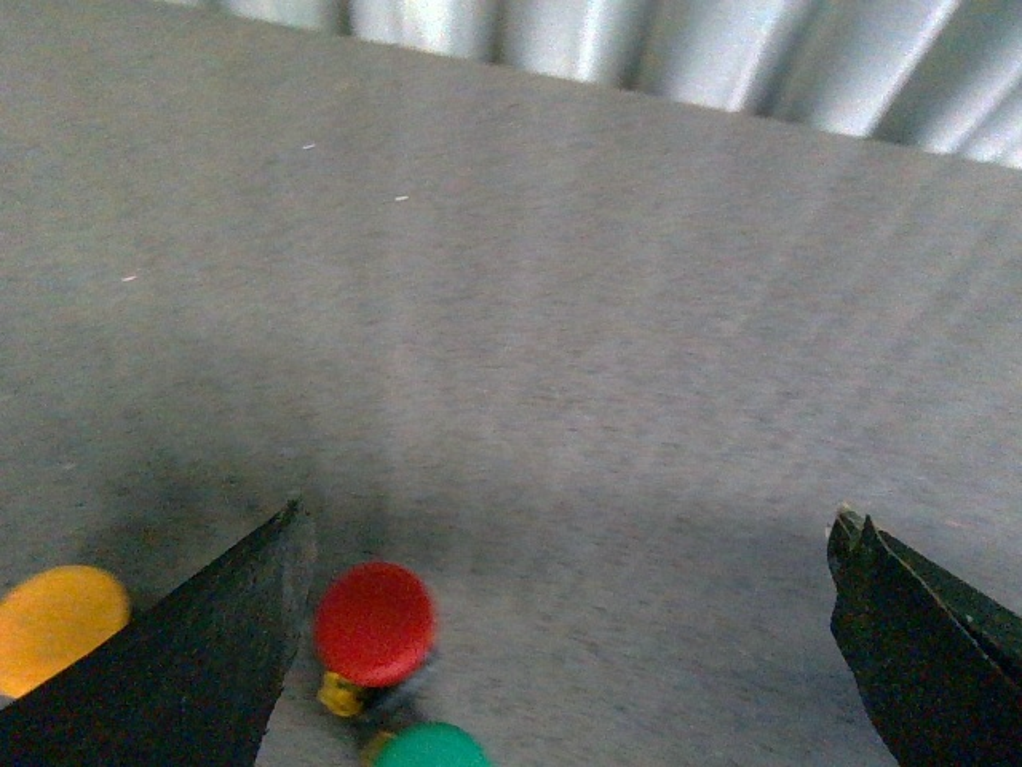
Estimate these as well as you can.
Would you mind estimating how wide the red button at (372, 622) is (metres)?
0.037 m
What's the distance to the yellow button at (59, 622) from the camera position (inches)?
7.3 in
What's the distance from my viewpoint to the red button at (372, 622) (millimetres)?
195 mm
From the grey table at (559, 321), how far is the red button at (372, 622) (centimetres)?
23.1 cm
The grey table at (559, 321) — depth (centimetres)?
38.3 cm
